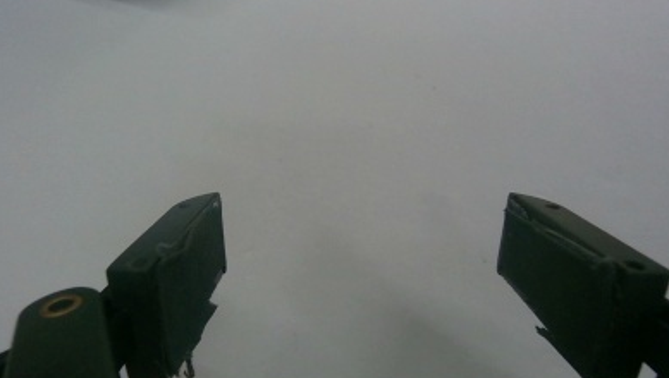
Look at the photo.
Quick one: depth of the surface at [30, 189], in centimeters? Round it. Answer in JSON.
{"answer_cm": 15}
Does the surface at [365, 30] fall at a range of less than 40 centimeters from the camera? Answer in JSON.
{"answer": true}
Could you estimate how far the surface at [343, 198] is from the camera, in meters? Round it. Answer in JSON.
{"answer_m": 0.15}
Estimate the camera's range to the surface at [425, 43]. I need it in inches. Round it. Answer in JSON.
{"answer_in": 8}
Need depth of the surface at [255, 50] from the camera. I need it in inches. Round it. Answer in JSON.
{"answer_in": 8}
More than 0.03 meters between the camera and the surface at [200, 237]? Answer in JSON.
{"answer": true}
